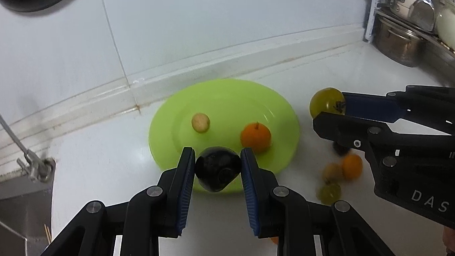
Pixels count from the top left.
<question>Work out whether the dark purple fruit located at (x=217, y=172) or the lime-green plate located at (x=273, y=105) is the more distant one.</question>
<answer>lime-green plate</answer>
<question>nearer the camera? the small pale fruit located at (x=200, y=122) or the yellow-green fruit located at (x=326, y=101)</question>
<answer>yellow-green fruit</answer>
<question>How wide do my fingers need to spread to hold the dark purple fruit located at (x=217, y=172) in centimetres?</question>
<answer>2.7</answer>
<question>From the dark purple fruit located at (x=217, y=172), how far is the orange fruit located at (x=255, y=137) in centimetres?</question>
<answer>14.9</answer>
